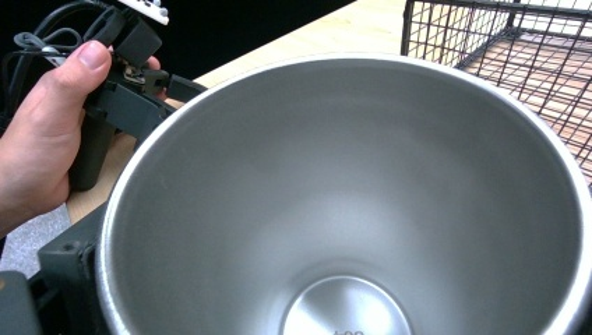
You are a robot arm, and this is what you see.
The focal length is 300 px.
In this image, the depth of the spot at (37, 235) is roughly 1.130 metres.
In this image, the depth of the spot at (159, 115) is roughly 0.214 metres.
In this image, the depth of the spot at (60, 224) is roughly 1.141 metres.
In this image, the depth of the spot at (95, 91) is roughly 0.205 metres.
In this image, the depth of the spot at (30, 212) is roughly 0.234 metres.
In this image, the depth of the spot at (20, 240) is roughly 1.127 metres.
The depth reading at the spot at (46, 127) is 0.200 metres.
